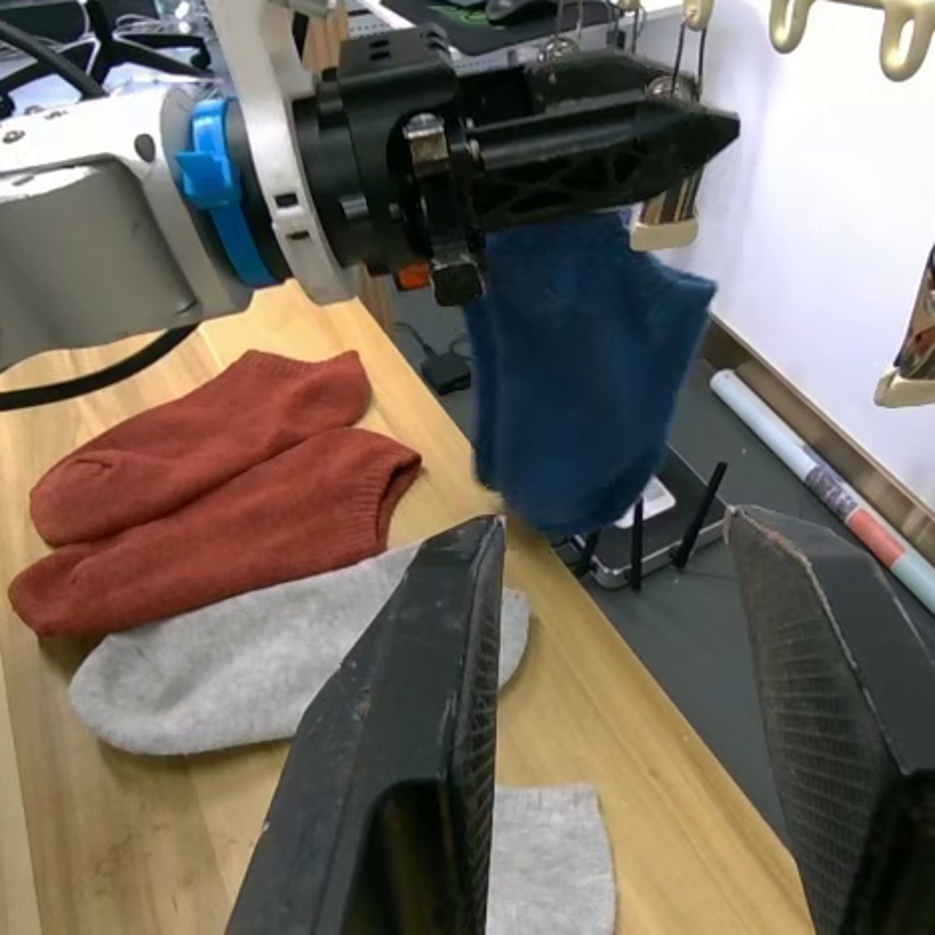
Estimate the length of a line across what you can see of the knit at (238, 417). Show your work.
True span ≈ 18.7 cm
Edge pixels: (33, 517), (357, 360)
Apparent span = √((357 - 33)² + (517 - 360)²) = 360 px
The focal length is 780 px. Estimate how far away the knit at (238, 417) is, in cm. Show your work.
Distance = focal length × true span / apparent span = 780 × 18.7 / 360 = 40.5 cm
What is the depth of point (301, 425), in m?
0.434
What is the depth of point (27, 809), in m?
0.293
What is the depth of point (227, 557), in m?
0.364
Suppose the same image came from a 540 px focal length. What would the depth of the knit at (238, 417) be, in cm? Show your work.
Distance = focal length × true span / apparent span = 540 × 18.7 / 360 = 28.1 cm
